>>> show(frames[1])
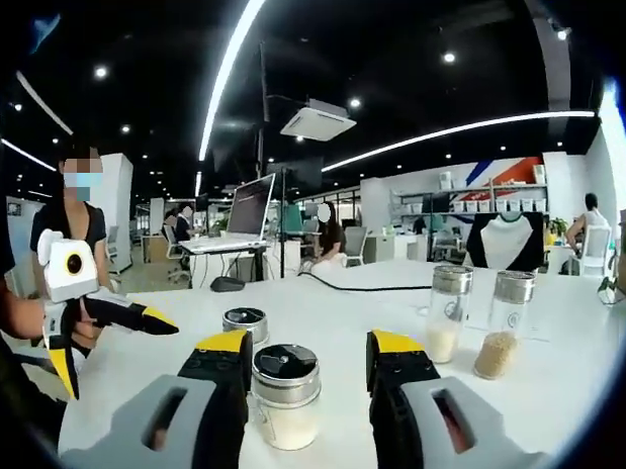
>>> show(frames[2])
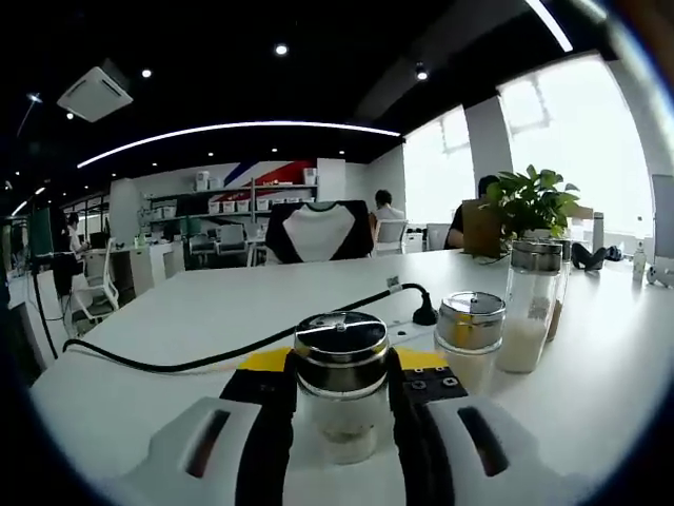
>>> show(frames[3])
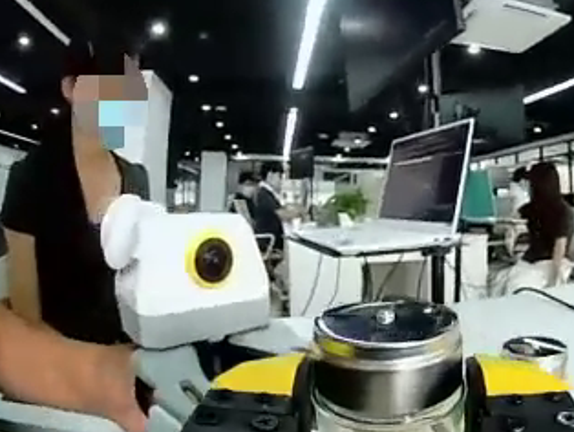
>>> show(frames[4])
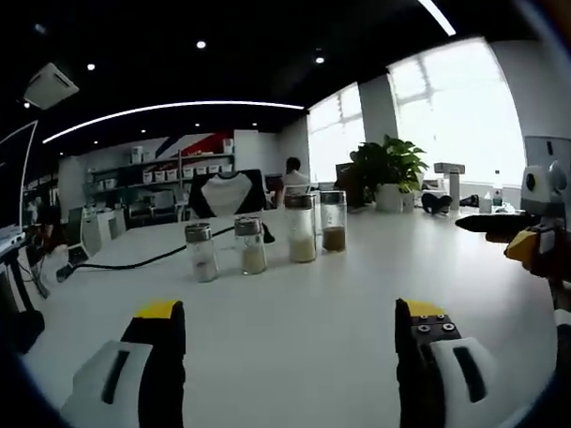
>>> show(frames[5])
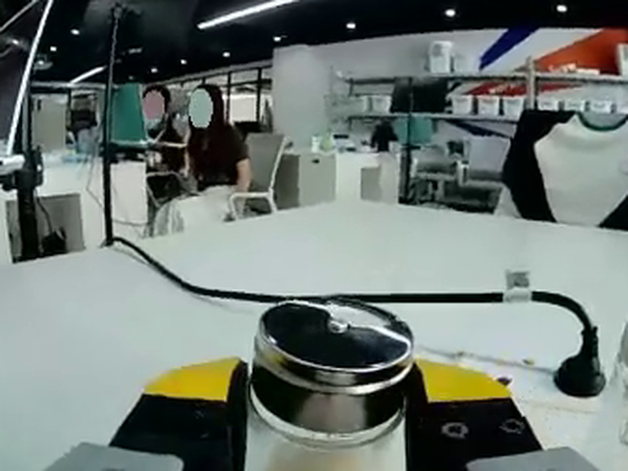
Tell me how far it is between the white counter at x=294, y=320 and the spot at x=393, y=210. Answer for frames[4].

31.7 inches

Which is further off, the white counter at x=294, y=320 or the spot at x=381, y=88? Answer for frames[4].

The spot at x=381, y=88

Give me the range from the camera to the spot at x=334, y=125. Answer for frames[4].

136.2 inches

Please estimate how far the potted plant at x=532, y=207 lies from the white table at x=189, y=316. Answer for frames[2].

38.3 inches

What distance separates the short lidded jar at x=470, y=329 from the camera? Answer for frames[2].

4.0 inches

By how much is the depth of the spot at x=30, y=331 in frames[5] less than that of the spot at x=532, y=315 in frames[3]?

10.0 inches

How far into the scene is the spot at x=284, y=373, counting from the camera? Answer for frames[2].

3.1 inches

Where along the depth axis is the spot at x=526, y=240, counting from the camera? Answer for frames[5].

22.6 inches

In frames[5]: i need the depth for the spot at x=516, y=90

161.1 inches

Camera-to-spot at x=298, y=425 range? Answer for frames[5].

3.9 inches

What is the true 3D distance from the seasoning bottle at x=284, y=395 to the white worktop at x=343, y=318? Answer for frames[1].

11.7 inches

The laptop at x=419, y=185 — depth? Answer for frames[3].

33.0 inches

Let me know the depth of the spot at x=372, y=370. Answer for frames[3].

3.6 inches

